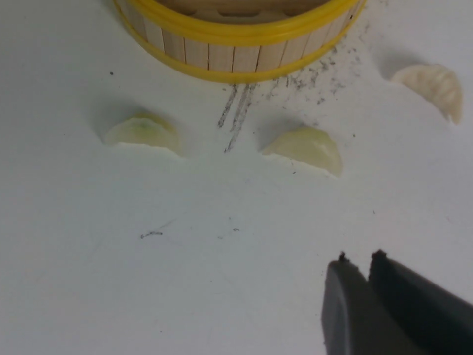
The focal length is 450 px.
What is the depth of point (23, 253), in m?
0.338
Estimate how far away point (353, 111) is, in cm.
34.8
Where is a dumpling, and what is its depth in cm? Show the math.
Pixel: (432, 80)
Edge pixels: (408, 67), (462, 103)
Apparent size = sqrt((462 - 408)^2 + (103 - 67)^2) = 65 px
Real size: about 4.7 cm
Depth = focal length * real size / apparent size = 450 * 4.7 / 65 = 32.5 cm
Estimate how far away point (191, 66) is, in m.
0.351
